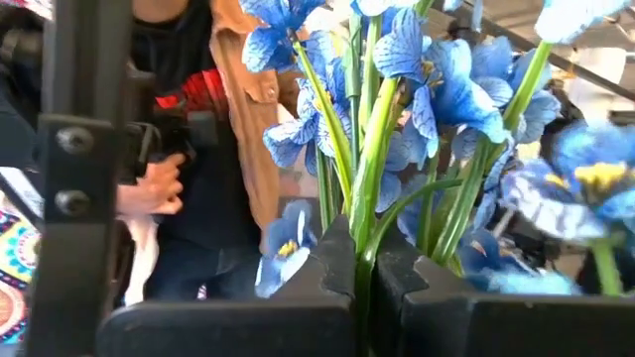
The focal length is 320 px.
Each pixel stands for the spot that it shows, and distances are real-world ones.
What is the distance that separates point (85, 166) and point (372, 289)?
0.328 ft

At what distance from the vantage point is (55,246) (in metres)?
0.104

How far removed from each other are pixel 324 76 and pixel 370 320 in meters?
0.083

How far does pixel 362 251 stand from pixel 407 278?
0.065ft

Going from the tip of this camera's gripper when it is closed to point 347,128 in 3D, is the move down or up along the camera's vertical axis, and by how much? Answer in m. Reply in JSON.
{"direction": "up", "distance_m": 0.035}

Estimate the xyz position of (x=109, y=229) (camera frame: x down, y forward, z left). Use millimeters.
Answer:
(18, 112, 73)

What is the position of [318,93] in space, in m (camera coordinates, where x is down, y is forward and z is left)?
(-0.029, 0.111, -0.001)

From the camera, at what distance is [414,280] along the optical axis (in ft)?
0.207

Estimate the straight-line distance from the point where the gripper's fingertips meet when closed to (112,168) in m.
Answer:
0.084

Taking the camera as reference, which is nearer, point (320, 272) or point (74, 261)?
point (320, 272)

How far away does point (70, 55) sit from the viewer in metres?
0.104

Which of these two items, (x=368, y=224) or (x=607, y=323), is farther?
(x=368, y=224)

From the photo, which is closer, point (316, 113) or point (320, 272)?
point (320, 272)

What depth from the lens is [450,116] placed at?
0.103 metres

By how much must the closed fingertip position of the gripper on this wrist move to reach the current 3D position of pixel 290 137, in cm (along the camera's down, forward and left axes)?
(-3.4, 1.4, 2.1)

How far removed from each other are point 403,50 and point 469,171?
45 mm

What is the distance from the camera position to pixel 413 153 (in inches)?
4.18

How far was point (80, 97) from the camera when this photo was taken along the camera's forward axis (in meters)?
0.107

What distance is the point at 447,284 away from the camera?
62 millimetres

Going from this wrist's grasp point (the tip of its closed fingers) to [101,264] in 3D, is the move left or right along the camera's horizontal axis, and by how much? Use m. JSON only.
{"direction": "left", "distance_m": 0.085}

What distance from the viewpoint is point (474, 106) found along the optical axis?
99mm

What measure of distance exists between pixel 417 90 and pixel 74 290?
0.423ft

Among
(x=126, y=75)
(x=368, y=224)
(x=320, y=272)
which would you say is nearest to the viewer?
(x=320, y=272)

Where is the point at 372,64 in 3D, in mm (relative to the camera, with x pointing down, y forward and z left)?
(-36, 102, -18)

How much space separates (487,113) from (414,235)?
0.145ft

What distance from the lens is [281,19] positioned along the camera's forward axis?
11.9 centimetres

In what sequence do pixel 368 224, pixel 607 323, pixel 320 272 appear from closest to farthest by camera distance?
pixel 607 323 < pixel 320 272 < pixel 368 224
